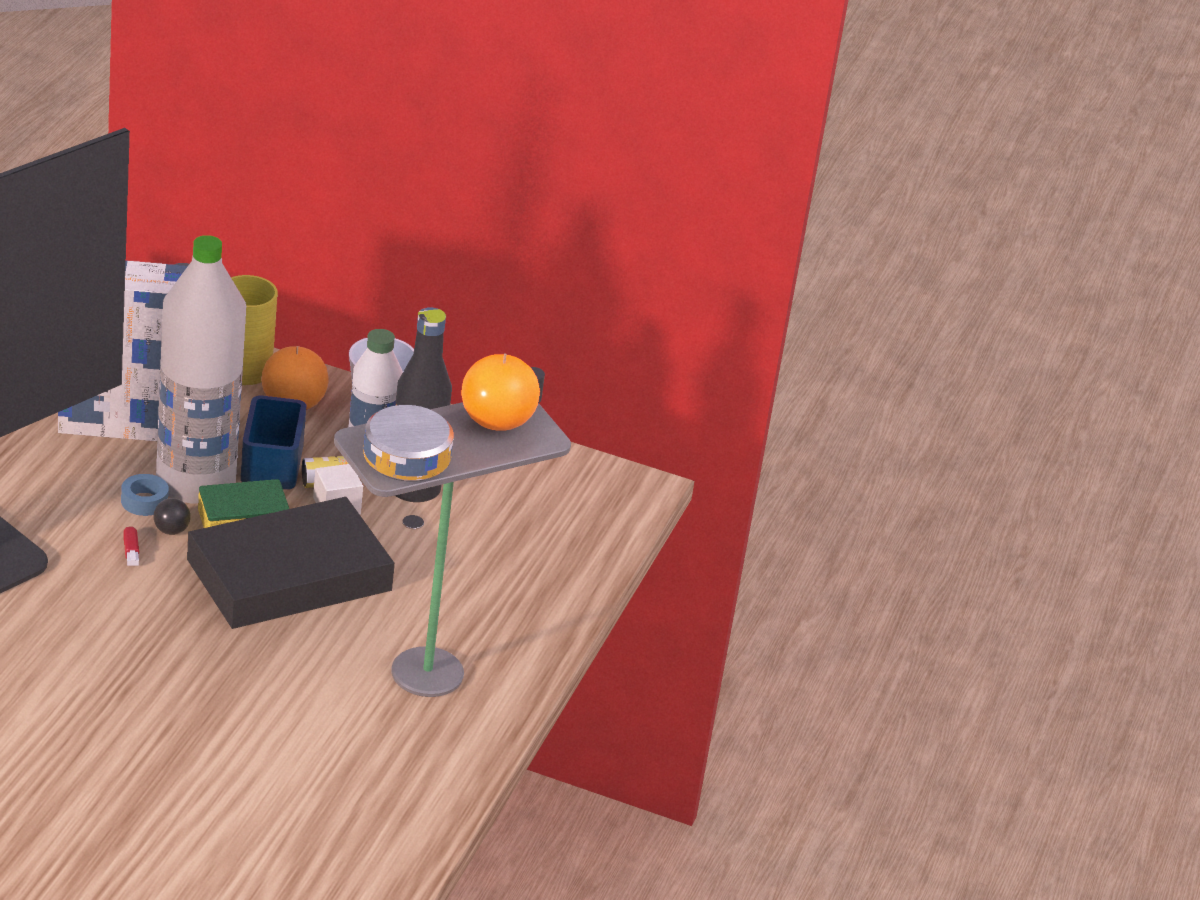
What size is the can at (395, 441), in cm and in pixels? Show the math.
Actual size ≈ 8.4 cm
Opposite edges: (364, 439), (451, 447)
Size in the image = √((451 − 364)² + (447 − 439)²) = 87 px
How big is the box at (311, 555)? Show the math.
Actual size ≈ 19.2 cm
Opposite edges: (202, 582), (377, 540)
Size in the image = √((377 − 202)² + (582 − 540)²) = 180 px
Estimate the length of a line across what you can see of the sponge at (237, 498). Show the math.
Actual size ≈ 9.6 cm
Opposite edges: (198, 507), (282, 489)
Size in the image = √((282 − 198)² + (507 − 489)²) = 86 px
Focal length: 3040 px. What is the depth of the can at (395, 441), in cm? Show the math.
Distance from the camera = focal length × actual size ÷ size in the image = 3040 × 8.4 ÷ 87 = 293.5 cm
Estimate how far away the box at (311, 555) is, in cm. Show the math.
Distance from the camera = focal length × actual size ÷ size in the image = 3040 × 19.2 ÷ 180 = 324.3 cm
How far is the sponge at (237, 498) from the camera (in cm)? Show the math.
Distance from the camera = focal length × actual size ÷ size in the image = 3040 × 9.6 ÷ 86 = 339.3 cm
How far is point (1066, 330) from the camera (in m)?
5.286
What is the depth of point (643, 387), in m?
3.794
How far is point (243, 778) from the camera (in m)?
2.988
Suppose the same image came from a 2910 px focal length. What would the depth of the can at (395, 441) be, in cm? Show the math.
Distance from the camera = focal length × actual size ÷ size in the image = 2910 × 8.4 ÷ 87 = 281.0 cm
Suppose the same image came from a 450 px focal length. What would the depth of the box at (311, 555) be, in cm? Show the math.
Distance from the camera = focal length × actual size ÷ size in the image = 450 × 19.2 ÷ 180 = 48.0 cm
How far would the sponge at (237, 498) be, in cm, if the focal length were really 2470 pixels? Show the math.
Distance from the camera = focal length × actual size ÷ size in the image = 2470 × 9.6 ÷ 86 = 275.7 cm
